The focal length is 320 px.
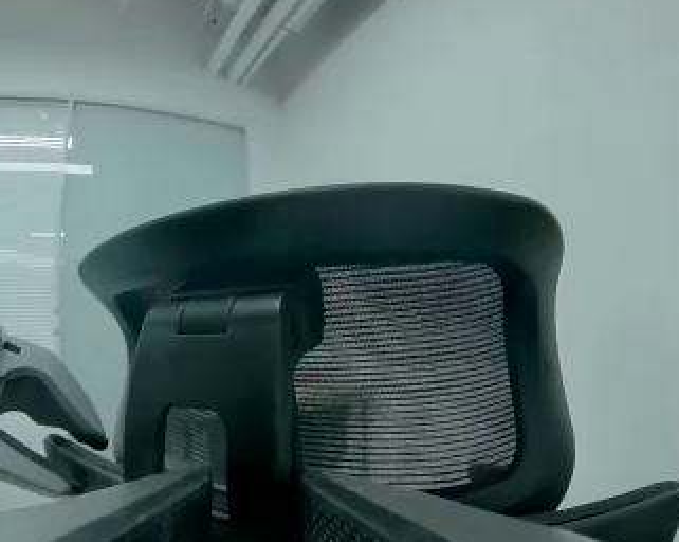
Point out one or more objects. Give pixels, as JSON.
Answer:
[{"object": "mesh", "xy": [405, 365]}]

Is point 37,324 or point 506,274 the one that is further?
point 37,324

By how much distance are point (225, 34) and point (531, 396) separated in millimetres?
2166

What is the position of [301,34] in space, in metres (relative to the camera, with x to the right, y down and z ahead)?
(-0.182, -1.643, 2.000)

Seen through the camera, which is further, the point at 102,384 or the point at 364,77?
the point at 364,77

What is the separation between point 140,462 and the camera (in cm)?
9.1

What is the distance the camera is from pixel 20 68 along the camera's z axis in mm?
1055

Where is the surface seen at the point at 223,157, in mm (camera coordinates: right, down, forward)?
(-677, -707, 1820)

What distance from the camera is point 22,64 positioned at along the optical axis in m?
1.062

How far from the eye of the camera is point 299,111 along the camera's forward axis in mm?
1994

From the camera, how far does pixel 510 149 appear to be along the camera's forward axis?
3.463 ft

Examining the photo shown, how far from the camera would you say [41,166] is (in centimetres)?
112.7

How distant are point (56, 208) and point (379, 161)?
158.0 centimetres

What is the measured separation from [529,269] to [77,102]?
6.791 ft

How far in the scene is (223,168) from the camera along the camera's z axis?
1.809 m

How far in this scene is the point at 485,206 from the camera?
113 millimetres

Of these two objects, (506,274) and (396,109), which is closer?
(506,274)

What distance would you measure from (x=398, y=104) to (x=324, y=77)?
0.656 metres
